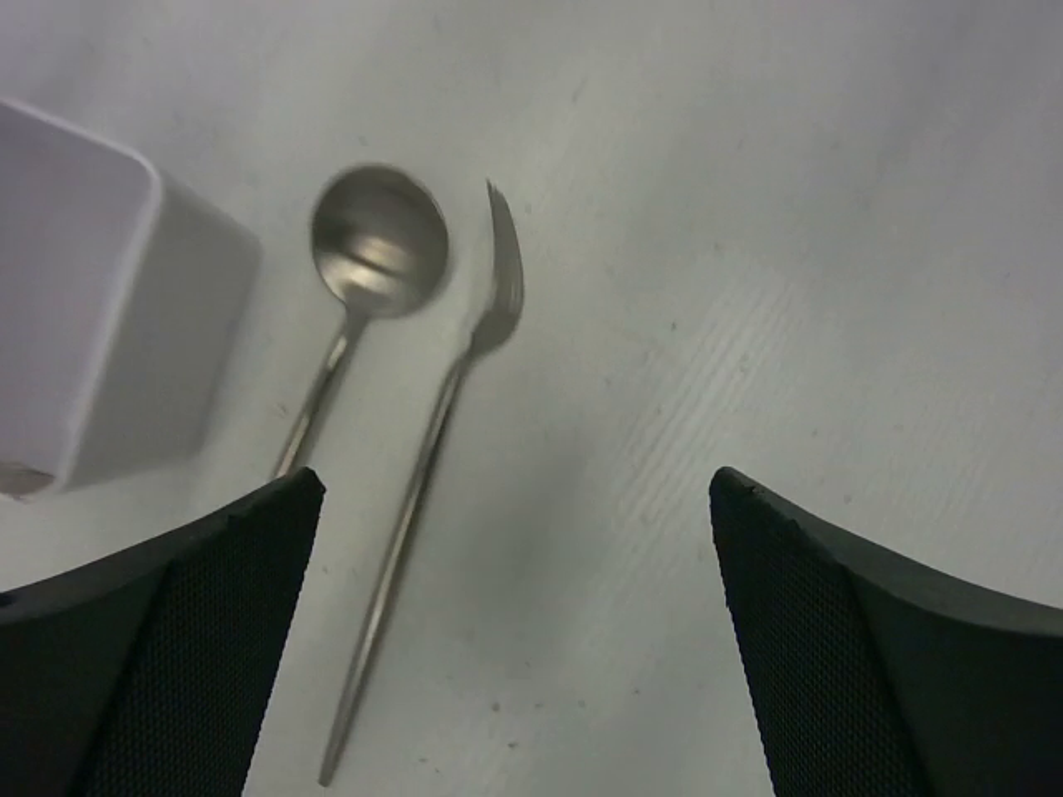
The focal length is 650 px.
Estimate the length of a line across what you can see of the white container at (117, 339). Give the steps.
Real size ≈ 9.1 cm
Edge pixels: (128, 150), (128, 470)
Size in the image = 470 − 150 = 320 px
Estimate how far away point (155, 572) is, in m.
0.083
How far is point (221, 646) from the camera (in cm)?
9.8
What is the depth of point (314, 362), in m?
0.235
